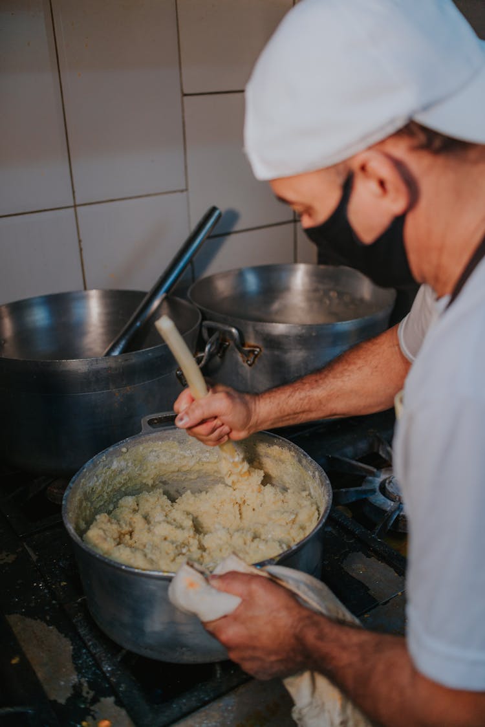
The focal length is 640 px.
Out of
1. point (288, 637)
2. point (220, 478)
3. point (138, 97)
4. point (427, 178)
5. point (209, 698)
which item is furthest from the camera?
point (138, 97)

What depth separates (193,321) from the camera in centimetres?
143

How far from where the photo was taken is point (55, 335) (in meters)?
1.47

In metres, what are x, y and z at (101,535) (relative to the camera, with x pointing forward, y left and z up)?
(0.96, 0.21, -0.26)

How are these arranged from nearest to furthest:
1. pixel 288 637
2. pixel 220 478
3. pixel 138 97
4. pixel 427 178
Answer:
pixel 427 178
pixel 288 637
pixel 220 478
pixel 138 97

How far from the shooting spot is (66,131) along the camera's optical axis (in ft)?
4.80

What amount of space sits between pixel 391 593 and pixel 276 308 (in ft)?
2.89

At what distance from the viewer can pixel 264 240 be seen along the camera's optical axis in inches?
75.9

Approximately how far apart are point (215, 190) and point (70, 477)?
90 cm

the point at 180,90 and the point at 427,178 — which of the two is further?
the point at 180,90

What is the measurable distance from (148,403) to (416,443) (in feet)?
2.48

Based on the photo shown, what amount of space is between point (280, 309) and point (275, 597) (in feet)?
3.54

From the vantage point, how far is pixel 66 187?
150cm

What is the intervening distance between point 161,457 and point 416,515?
0.67 metres

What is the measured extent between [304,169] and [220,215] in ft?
3.20

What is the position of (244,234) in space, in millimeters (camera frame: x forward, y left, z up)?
(1870, -5, 380)

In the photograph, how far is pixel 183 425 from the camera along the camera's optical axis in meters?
1.00

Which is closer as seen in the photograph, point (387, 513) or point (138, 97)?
point (387, 513)

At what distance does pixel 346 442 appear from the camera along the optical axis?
1446 millimetres

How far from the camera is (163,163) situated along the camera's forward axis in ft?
5.37

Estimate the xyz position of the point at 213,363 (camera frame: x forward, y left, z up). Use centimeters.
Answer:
(145, 7, 0)

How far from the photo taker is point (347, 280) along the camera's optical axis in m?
1.70
